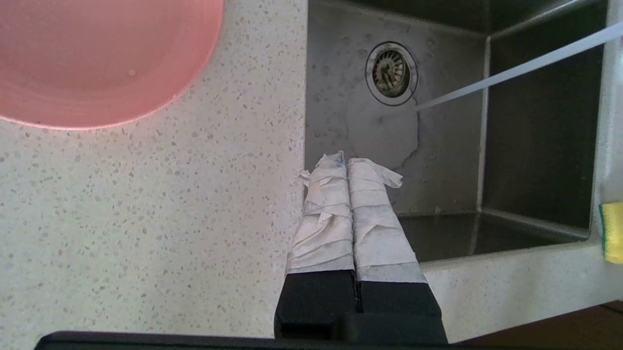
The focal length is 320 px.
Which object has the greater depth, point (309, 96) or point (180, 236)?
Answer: point (309, 96)
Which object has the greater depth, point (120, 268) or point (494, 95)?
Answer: point (494, 95)
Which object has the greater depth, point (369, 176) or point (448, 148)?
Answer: point (448, 148)
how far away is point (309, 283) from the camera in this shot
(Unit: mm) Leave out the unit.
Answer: 76
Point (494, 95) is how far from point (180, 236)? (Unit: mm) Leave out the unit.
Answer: 668
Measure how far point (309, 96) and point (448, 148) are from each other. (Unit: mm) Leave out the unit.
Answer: 320
